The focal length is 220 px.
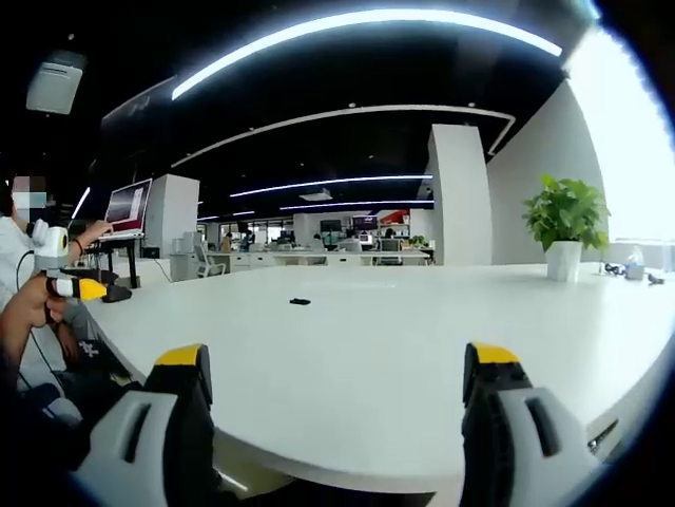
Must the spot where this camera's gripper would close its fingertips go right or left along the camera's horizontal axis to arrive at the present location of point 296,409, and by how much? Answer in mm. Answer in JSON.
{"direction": "left", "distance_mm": 41}

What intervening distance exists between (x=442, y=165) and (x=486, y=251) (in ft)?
3.861

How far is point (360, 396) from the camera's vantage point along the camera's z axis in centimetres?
15.1

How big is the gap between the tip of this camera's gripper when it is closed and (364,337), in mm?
162

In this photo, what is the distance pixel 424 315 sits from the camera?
346 millimetres

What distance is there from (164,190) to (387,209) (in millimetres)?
5010

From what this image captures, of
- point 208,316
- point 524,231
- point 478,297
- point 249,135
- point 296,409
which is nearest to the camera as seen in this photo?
point 296,409

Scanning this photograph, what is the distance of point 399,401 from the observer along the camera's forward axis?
13.9 cm

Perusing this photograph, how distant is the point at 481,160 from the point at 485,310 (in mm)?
2697

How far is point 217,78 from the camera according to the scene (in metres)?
1.615

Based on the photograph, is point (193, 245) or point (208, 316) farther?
point (193, 245)

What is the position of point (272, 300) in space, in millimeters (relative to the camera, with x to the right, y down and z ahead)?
(-145, 114, 480)

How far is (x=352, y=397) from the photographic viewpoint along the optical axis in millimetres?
151

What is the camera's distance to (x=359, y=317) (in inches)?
14.24

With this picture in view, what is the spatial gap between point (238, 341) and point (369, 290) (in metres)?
0.384

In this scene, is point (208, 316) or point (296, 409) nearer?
point (296, 409)

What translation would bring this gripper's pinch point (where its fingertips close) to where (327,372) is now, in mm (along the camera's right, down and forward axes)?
(-20, 63, 65)

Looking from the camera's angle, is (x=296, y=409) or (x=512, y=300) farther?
(x=512, y=300)

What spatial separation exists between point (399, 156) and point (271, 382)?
159.85 inches

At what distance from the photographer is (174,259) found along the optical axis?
3.640 m

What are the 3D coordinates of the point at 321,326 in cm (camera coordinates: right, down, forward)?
(-2.3, 11.6, 32.1)

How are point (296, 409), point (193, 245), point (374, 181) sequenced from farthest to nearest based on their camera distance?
point (374, 181) > point (193, 245) > point (296, 409)

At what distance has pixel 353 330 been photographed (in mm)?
306

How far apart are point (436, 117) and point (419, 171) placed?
1775 millimetres

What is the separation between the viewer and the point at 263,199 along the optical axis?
474.1 cm

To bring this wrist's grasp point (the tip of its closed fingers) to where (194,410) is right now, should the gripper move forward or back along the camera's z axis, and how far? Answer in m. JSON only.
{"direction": "back", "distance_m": 0.077}

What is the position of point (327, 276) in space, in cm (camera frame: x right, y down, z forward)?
(-3.4, 10.0, 85.2)
